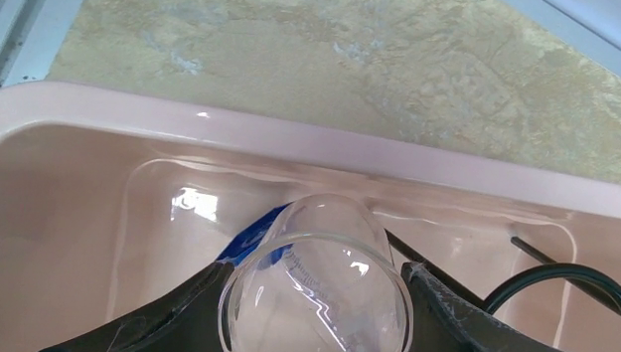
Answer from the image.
> Quick one: depth of pixel (190,240)?
0.256 m from the camera.
> Quick one: depth of pixel (543,205)?
0.133 m from the camera.
> Quick one: depth of pixel (546,251)?
0.257 m from the camera.
> Quick one: depth of pixel (25,303)?
0.148 m from the camera.
> Quick one: depth of pixel (484,274)?
0.279 m from the camera.
> Quick one: depth of pixel (112,2)?
0.258 m from the camera.
> Measure the straight-line distance from pixel (484,274) to pixel (543,205).
I'd say 0.163 m.
